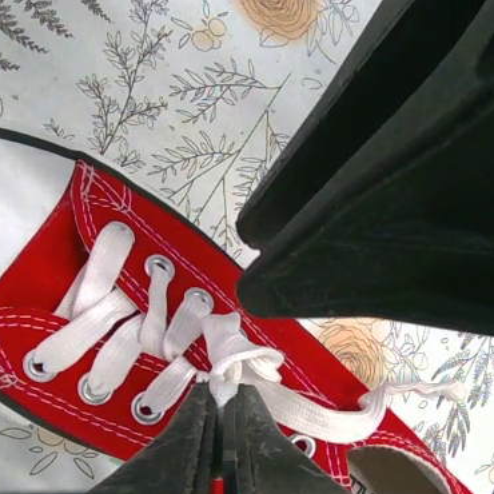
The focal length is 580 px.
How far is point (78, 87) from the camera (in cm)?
21.9
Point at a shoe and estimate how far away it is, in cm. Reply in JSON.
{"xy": [39, 275], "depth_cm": 16.6}
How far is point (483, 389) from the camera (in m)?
0.292
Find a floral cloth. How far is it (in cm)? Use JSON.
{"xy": [176, 84], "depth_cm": 23.6}
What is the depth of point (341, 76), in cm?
12.1
